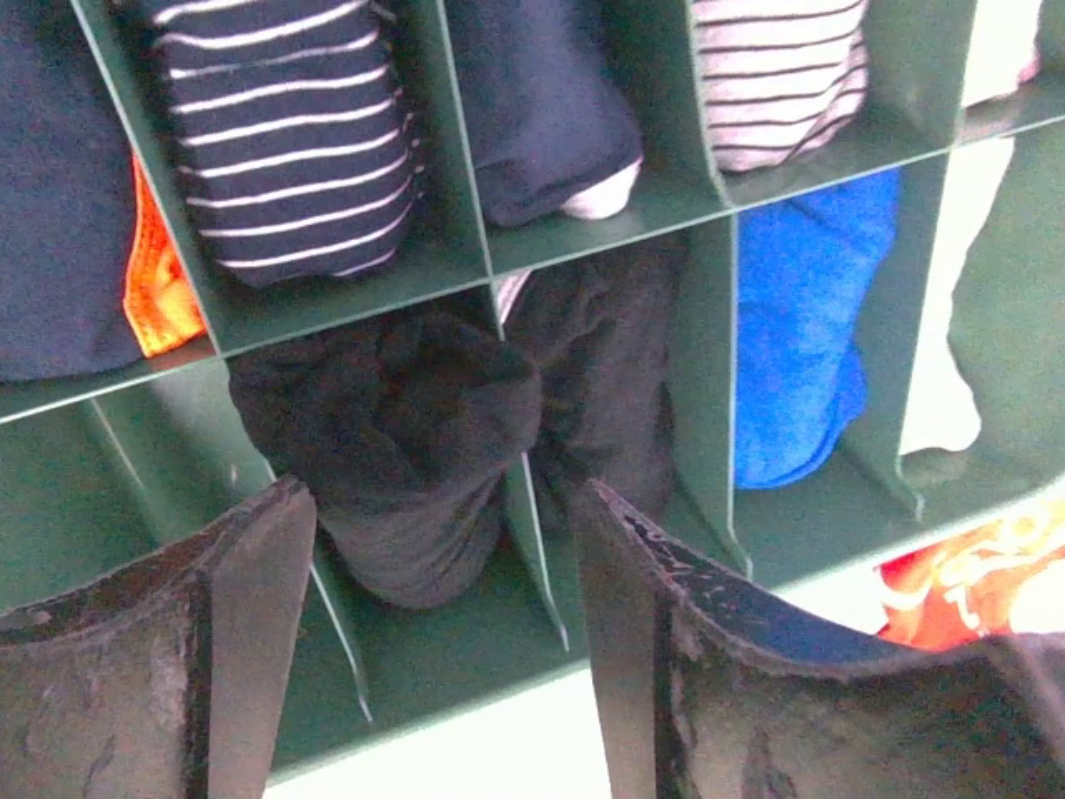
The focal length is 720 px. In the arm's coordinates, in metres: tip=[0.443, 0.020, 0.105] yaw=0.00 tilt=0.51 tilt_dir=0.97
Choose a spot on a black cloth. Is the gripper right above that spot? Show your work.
Black cloth: pixel (386, 403)
Spot straight below the gripper: (439, 484)
Offset right in the image ≈ -0.007 m
Offset up in the image ≈ 0.013 m
Image right, in the arm's axes = (cos(yaw), sin(yaw)) = (cos(0.00), sin(0.00)) = (1.000, 0.000)
Image up, in the arm's axes = (-sin(yaw), cos(yaw)) = (0.000, 1.000)
Move = offset right × image right + offset up × image up = -0.007 × (1.000, 0.000) + 0.013 × (0.000, 1.000) = (-0.007, 0.013) m
New position = tip + move = (0.443, 0.020) + (-0.007, 0.013) = (0.436, 0.033) m
Distance to move = √((-0.007)² + 0.013²) = 0.015 m
Lined up (within 0.02 m)? 0.015 < 0.02, so yes
